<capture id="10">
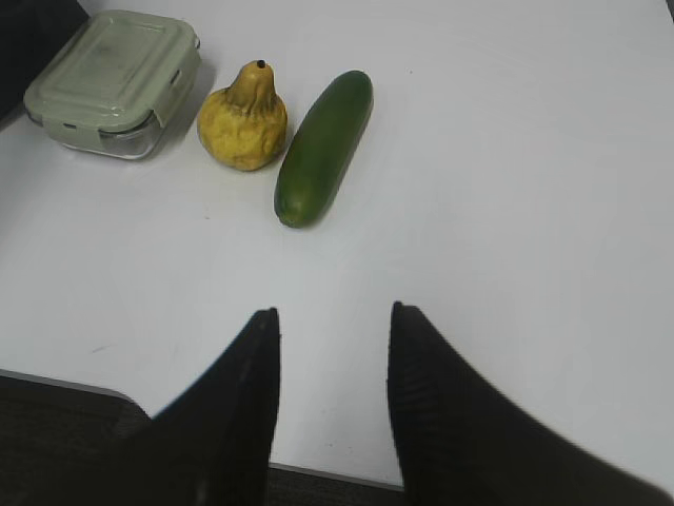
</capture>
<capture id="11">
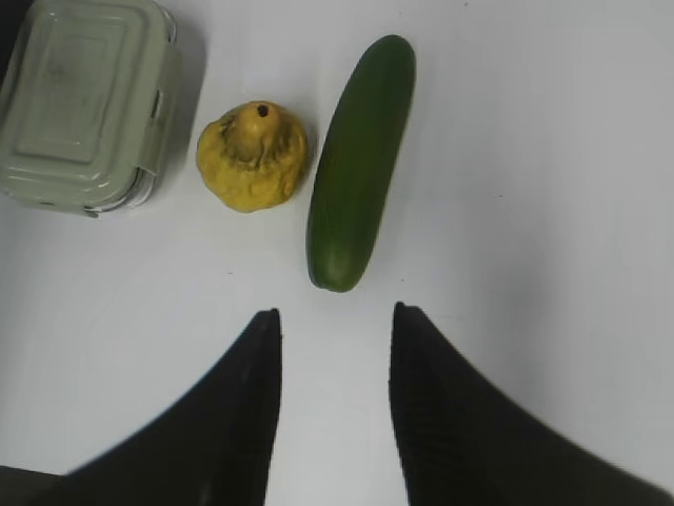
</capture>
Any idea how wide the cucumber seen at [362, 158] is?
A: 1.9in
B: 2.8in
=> A
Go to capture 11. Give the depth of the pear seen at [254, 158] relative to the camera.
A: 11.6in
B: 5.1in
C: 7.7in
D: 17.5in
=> A
